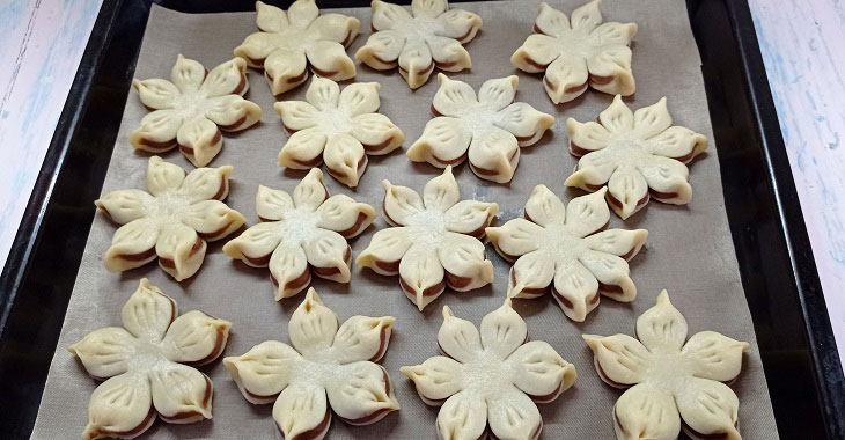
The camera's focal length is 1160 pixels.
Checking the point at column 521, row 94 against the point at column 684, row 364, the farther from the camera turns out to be the point at column 521, row 94.
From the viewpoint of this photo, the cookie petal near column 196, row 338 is 58.6cm away.
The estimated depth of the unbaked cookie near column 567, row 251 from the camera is 61.8cm.
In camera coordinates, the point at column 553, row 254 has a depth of 61.6cm.
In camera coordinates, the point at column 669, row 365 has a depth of 57.6cm.
